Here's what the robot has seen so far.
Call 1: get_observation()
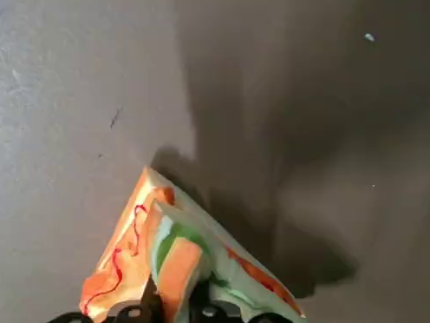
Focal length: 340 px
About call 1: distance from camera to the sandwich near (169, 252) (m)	0.125
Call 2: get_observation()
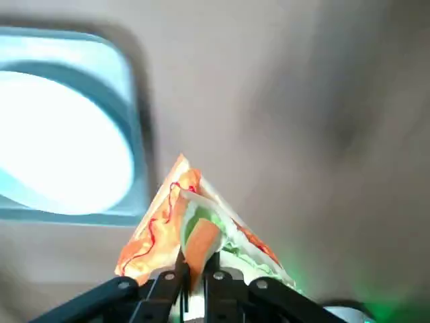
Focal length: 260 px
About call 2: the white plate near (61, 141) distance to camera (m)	0.249
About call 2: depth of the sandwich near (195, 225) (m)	0.138
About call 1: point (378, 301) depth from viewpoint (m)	0.235
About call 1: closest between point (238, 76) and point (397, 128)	point (238, 76)
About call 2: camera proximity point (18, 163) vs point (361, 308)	point (18, 163)
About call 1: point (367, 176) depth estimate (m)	0.167
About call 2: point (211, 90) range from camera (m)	0.271
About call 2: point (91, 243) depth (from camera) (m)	0.423
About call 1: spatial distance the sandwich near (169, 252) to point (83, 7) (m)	0.092
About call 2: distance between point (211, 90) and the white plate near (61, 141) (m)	0.155
